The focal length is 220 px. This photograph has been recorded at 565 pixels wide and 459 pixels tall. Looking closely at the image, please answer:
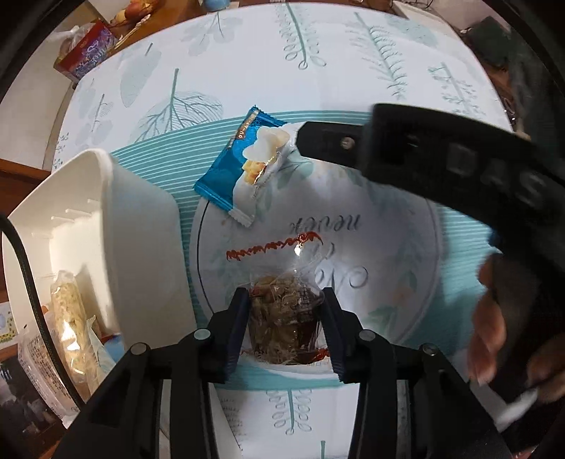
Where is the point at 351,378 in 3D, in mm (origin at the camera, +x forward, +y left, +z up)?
(62, -25, -49)

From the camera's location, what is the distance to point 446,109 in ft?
0.471

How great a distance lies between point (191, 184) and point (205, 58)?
0.461 feet

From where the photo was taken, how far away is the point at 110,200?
75mm

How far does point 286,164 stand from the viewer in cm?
15.1

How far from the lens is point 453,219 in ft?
0.477

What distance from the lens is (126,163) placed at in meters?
0.158

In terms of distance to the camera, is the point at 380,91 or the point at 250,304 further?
the point at 380,91

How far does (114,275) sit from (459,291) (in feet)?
0.819

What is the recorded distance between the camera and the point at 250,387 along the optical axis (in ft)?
0.505

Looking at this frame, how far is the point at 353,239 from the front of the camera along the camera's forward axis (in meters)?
0.150

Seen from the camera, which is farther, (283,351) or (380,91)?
(380,91)

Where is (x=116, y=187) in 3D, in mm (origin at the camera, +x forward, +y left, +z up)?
(80, 79, 25)

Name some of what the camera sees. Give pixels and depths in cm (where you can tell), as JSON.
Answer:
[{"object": "tablecloth", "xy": [388, 282], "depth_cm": 14.9}, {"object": "clear-wrapped brown snack", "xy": [282, 317]}, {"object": "red box", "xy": [88, 57]}, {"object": "white bin", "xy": [117, 219], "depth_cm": 8.0}]

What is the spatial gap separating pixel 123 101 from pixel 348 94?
23.7cm

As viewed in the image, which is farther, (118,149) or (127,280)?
(118,149)

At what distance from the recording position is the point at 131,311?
81 millimetres
